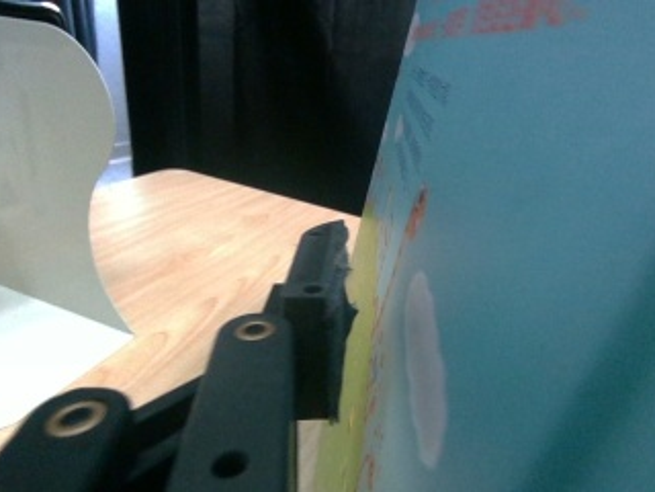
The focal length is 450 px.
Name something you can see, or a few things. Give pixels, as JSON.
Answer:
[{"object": "blue-and-yellow cover", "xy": [582, 255]}]

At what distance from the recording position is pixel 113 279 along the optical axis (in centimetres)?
34.4

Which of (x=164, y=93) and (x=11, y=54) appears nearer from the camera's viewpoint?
(x=11, y=54)

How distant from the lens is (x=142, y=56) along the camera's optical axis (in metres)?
1.285

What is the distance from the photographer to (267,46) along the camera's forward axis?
1.350m

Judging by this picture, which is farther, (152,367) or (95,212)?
(95,212)

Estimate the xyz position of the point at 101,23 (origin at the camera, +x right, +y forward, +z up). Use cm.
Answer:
(-104.2, 212.6, 103.0)

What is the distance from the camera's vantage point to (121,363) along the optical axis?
0.868ft

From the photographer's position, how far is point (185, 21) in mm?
1275

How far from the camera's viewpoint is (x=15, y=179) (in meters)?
0.277

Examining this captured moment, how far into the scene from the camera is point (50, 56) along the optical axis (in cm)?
23.3

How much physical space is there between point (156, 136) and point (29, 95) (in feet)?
3.987

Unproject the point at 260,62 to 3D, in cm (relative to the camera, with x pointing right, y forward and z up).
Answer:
(-20.0, 137.9, 56.2)

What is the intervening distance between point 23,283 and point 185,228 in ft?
0.489

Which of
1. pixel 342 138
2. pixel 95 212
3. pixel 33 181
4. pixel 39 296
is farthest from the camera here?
pixel 342 138

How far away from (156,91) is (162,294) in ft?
3.824

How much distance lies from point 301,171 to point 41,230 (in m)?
1.159

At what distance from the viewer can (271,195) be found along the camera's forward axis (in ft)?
1.794
